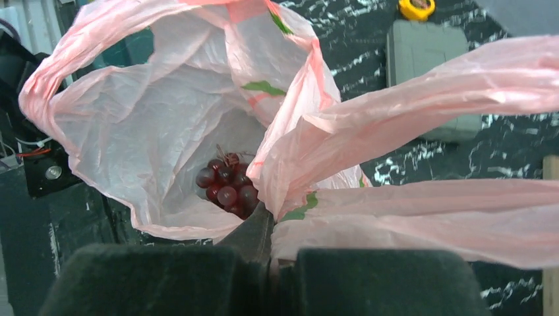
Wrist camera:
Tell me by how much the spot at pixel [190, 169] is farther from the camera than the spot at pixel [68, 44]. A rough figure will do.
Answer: 15 cm.
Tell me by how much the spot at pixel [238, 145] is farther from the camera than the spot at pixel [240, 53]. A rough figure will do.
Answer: 10 cm.
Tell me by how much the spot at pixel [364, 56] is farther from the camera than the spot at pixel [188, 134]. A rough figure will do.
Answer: 18 cm.
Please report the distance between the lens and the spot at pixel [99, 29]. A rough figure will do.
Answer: 18 cm.
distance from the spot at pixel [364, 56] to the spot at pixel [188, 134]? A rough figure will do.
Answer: 34 cm.
